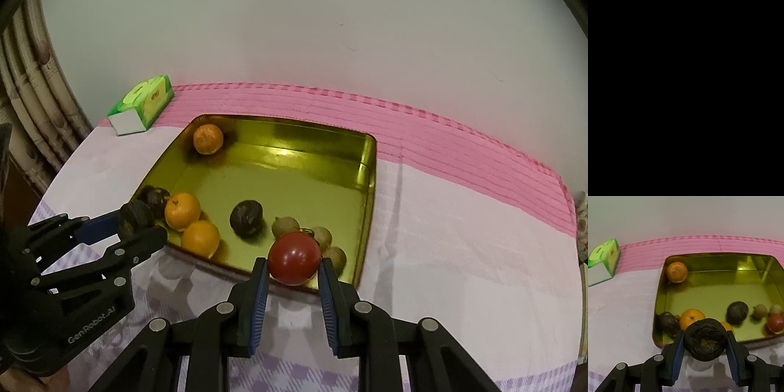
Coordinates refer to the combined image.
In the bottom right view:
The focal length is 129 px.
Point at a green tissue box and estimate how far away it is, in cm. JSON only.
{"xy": [600, 262], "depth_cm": 23.1}
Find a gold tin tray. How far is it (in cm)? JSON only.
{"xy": [720, 259], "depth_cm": 25.8}
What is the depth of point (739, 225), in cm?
36.2
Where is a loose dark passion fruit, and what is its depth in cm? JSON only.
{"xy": [737, 313], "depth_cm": 19.5}
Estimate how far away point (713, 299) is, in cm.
23.7
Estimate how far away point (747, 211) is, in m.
0.321
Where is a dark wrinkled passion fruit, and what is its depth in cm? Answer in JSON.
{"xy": [705, 339], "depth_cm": 10.5}
